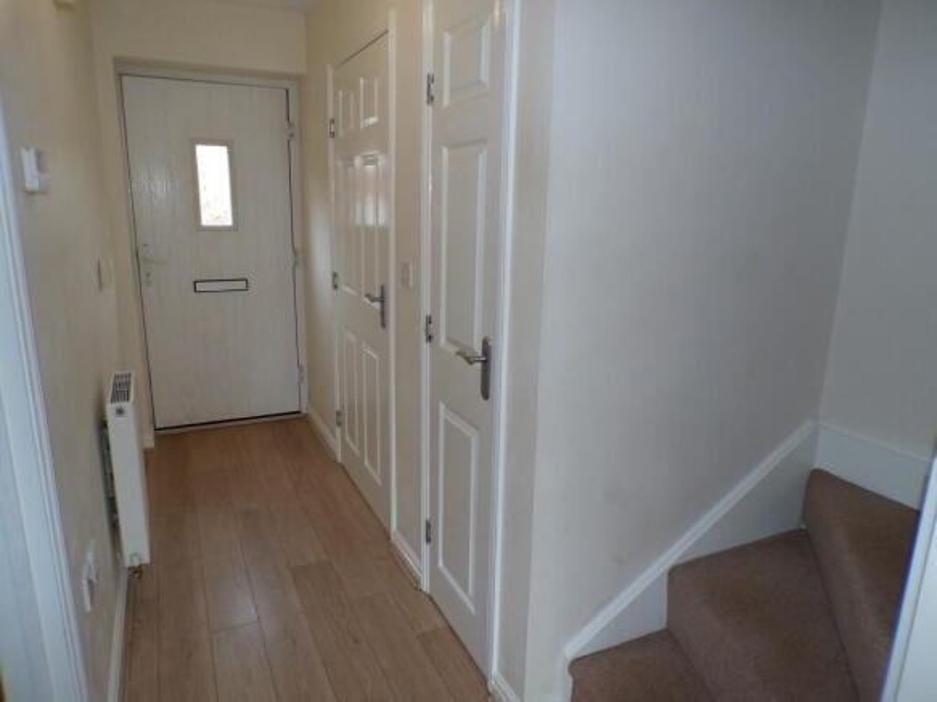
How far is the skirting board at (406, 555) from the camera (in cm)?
258.3
